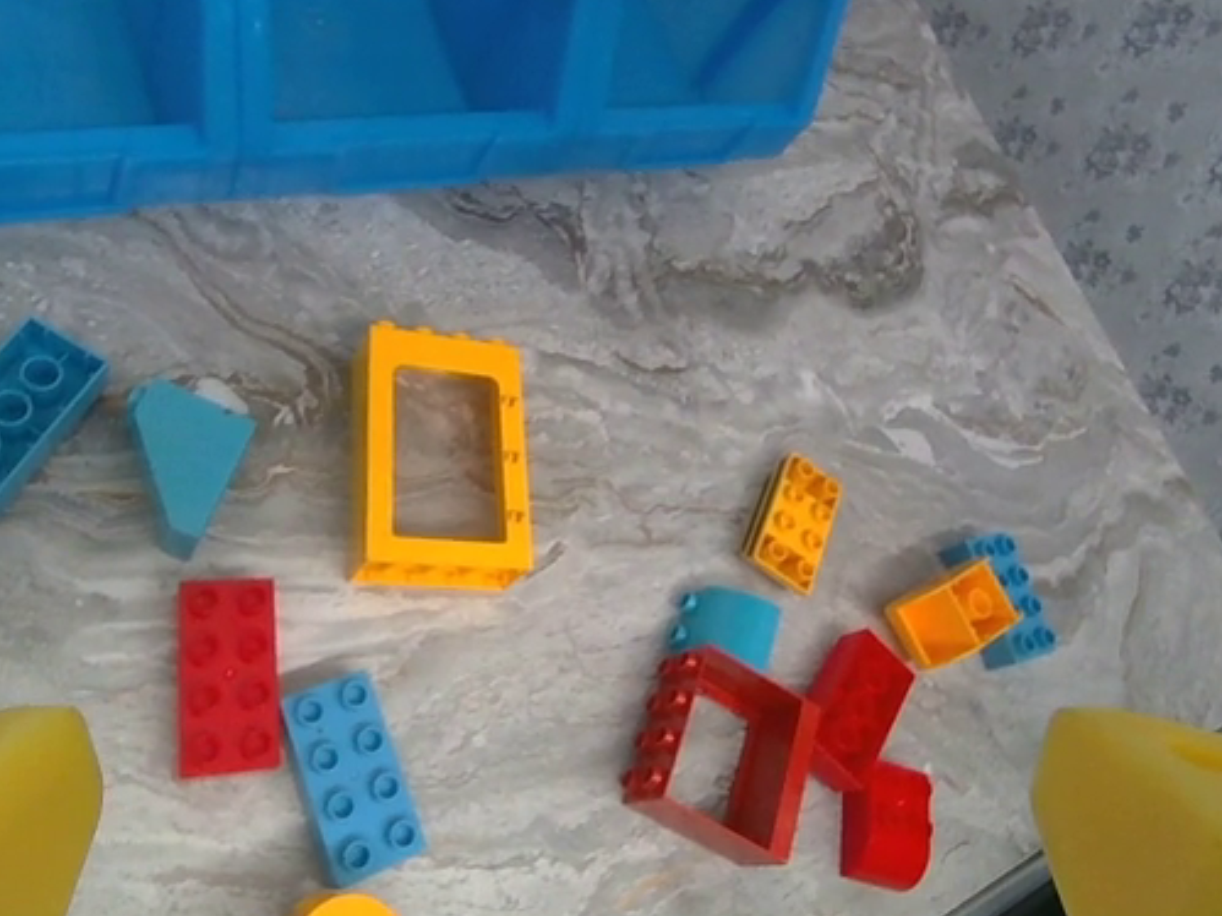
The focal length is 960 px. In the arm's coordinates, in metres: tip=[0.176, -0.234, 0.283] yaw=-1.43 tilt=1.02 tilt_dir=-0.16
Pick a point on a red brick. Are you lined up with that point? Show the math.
Red brick: pixel (226, 674)
Where the gripper would land if lowered straight down: (203, 880)
Offset right in the image: about -0.005 m (measured in the arm's xy plane; from this camera angle, the point appears right of the landing spot)
Offset up in the image: about 0.061 m
Image right, in the arm's axes = (cos(yaw), sin(yaw)) = (cos(-1.43), sin(-1.43)) = (0.140, -0.990)
Image up, in the arm's axes = (-sin(yaw), cos(yaw)) = (0.990, 0.140)
Move = offset right * image right + offset up * image up = -0.005 * (0.140, -0.990) + 0.061 * (0.990, 0.140) = (0.060, 0.013) m
New position = tip + move = (0.176, -0.234) + (0.060, 0.013) = (0.236, -0.221) m
Length of the move = sqrt(0.060^2 + 0.013^2) = 0.061 m
Lined up (within 0.02 m)? 0.061 >= 0.02, so no
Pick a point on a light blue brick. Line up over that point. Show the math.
Light blue brick: pixel (356, 775)
Where the gripper would land if lowered straight down: (203, 880)
Offset right in the image: about 0.041 m
Offset up in the image: about 0.033 m
Image right, in the arm's axes = (cos(yaw), sin(yaw)) = (cos(-1.43), sin(-1.43)) = (0.140, -0.990)
Image up, in the arm's axes = (-sin(yaw), cos(yaw)) = (0.990, 0.140)
Move = offset right * image right + offset up * image up = 0.041 * (0.140, -0.990) + 0.033 * (0.990, 0.140) = (0.038, -0.036) m
New position = tip + move = (0.176, -0.234) + (0.038, -0.036) = (0.214, -0.270) m
Length of the move = sqrt(0.038^2 + (-0.036)^2) = 0.052 m
Lined up before moving (within 0.02 m)? 0.052 >= 0.02, so no
